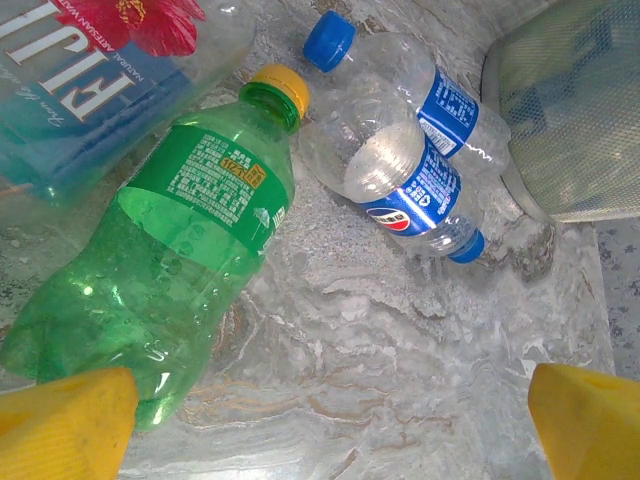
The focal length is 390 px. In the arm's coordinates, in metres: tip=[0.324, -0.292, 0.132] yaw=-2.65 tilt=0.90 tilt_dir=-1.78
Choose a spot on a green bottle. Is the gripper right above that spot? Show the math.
Green bottle: pixel (178, 242)
Spot straight below the gripper: (215, 363)
Error right in the image ~ -0.021 m
Error up in the image ~ 0.041 m
Image right, in the arm's axes = (cos(yaw), sin(yaw)) = (cos(-2.65), sin(-2.65)) = (-0.882, -0.472)
Image up, in the arm's axes = (-sin(yaw), cos(yaw)) = (0.472, -0.882)
Move = error right * image right + error up * image up = -0.021 * (-0.882, -0.472) + 0.041 * (0.472, -0.882) = (0.038, -0.026) m
Target = tip + move = (0.324, -0.292) + (0.038, -0.026) = (0.362, -0.318) m
Distance to move = sqrt(0.038**2 + (-0.026)**2) = 0.046 m
Lined up (within 0.02 m)? 0.046 >= 0.02, so no
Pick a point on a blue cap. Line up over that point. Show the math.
Blue cap: pixel (330, 40)
Spot straight below the gripper: (215, 363)
Error right in the image ~ 0.059 m
Error up in the image ~ 0.168 m
Image right, in the arm's axes = (cos(yaw), sin(yaw)) = (cos(-2.65), sin(-2.65)) = (-0.882, -0.472)
Image up, in the arm's axes = (-sin(yaw), cos(yaw)) = (0.472, -0.882)
Move = error right * image right + error up * image up = 0.059 * (-0.882, -0.472) + 0.168 * (0.472, -0.882) = (0.027, -0.176) m
Target = tip + move = (0.324, -0.292) + (0.027, -0.176) = (0.351, -0.468) m
Distance to move = sqrt(0.027**2 + (-0.176)**2) = 0.178 m
Already lined up (within 0.02 m)? 0.178 >= 0.02, so no
